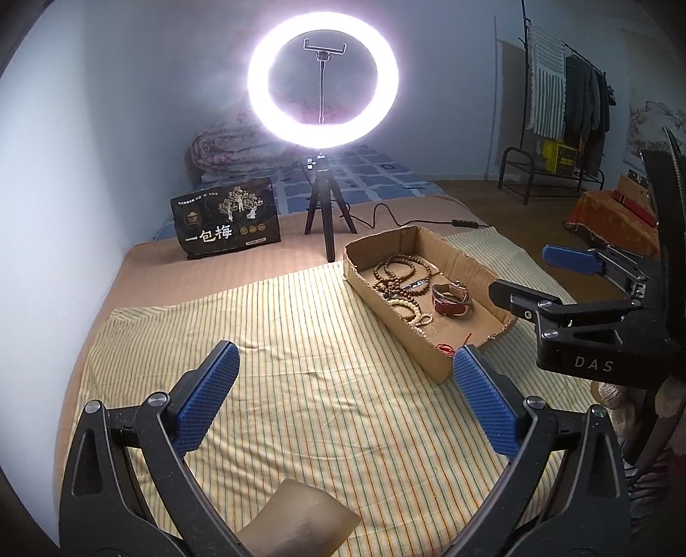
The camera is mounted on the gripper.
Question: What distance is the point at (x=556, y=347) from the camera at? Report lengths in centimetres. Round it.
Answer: Its depth is about 9 centimetres.

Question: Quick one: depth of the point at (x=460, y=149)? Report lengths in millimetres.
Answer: 1802 millimetres, roughly.

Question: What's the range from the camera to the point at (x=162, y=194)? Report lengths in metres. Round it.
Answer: About 0.78 metres from the camera.

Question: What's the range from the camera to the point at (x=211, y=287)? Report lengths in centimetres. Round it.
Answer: About 46 centimetres.

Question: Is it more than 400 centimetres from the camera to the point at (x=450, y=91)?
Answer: no

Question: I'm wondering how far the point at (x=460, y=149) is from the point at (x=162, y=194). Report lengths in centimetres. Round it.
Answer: The distance is about 201 centimetres.

